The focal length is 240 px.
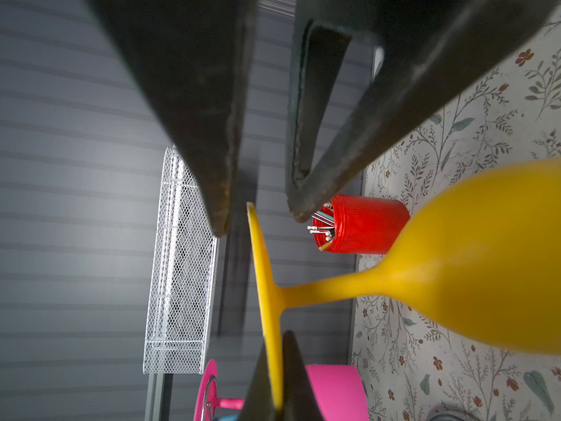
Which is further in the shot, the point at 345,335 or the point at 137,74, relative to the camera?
the point at 345,335

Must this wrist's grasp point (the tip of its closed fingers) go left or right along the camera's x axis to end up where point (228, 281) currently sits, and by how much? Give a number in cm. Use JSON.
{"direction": "left", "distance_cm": 12.5}

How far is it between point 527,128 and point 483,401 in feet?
1.034

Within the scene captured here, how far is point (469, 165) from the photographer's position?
340 mm

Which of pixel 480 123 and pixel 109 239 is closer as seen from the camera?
pixel 480 123

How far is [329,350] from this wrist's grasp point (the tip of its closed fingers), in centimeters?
63.0

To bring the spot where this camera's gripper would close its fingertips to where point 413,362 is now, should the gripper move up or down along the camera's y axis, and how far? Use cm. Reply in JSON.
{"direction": "down", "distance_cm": 19.2}

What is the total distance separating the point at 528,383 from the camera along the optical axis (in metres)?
0.256

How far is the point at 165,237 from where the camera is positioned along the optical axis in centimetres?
45.8

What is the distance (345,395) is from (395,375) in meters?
0.282

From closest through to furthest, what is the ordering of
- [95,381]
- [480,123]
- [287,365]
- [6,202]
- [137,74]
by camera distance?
[137,74]
[287,365]
[480,123]
[6,202]
[95,381]

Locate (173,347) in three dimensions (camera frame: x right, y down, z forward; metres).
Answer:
(-0.194, 0.231, 0.424)

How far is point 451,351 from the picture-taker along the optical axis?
34.2 cm

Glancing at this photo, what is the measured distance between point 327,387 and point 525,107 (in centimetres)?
37.3

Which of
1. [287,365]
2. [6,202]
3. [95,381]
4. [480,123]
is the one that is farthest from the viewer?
[95,381]

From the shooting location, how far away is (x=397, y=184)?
48.2cm

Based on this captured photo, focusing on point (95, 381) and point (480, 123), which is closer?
point (480, 123)

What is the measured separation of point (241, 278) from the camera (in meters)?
0.580

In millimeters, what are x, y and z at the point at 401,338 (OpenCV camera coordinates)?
(222, 220, 436)

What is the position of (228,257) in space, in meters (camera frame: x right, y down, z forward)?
(-0.127, 0.107, 0.573)

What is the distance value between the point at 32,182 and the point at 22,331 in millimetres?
287

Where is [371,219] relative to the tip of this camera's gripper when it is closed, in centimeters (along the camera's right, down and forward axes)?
(16.3, -3.6, 32.7)

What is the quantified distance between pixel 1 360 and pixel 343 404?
0.685 m

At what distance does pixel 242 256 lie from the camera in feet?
1.903

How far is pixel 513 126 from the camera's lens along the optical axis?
0.958ft

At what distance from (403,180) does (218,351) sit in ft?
1.809

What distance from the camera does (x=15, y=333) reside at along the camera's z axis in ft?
1.568
